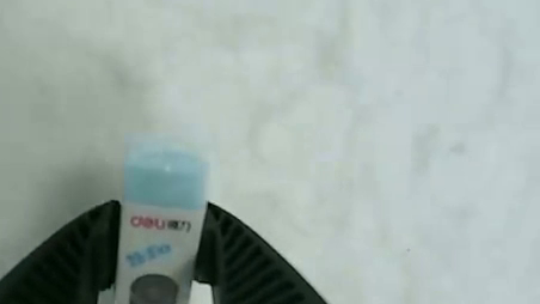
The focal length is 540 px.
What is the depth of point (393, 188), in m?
0.147
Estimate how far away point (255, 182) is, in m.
0.146
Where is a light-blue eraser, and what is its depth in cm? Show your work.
Location: (157, 269)
Edge pixels: (116, 275), (191, 283)
Size in pixels = √((191 - 116)² + (283 - 275)²) = 75 px
Physical size ≈ 1.7 cm
Depth = focal length · physical size / size in pixels = 540 · 1.7 / 75 = 12.2 cm
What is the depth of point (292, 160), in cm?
14.7
